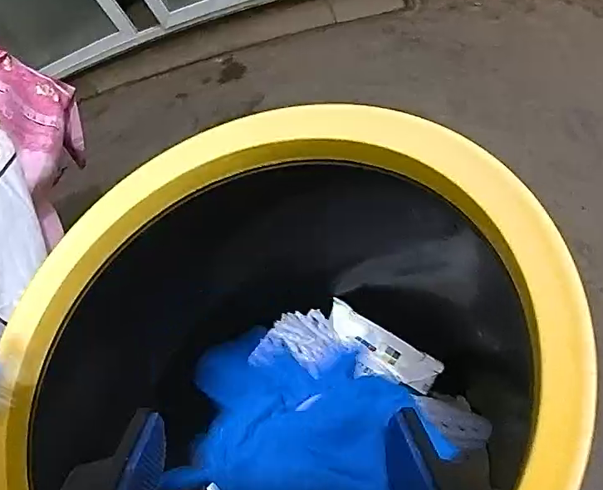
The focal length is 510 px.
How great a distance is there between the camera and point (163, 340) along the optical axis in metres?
0.303

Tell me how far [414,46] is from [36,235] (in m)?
0.923

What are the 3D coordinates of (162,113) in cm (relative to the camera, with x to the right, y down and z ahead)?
(-36.1, -35.1, 128.1)

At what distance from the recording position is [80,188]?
1.251 meters

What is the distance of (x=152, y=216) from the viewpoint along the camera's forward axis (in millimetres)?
277

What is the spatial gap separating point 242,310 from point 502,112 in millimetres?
731

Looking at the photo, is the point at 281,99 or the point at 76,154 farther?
the point at 281,99

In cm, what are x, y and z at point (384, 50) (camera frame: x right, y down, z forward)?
(18.9, -43.8, 107.9)

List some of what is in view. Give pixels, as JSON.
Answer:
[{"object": "crumpled blue bag", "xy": [301, 429]}]

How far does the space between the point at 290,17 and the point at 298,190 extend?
1098 millimetres

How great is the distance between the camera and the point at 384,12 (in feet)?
3.826

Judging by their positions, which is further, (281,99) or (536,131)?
(281,99)

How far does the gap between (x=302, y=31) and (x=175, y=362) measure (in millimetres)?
1135

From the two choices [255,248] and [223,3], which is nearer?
[255,248]

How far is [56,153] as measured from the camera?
1.987 ft

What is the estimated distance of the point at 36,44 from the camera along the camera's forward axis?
4.492 ft

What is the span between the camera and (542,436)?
12.9 cm

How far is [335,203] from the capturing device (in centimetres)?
26.7
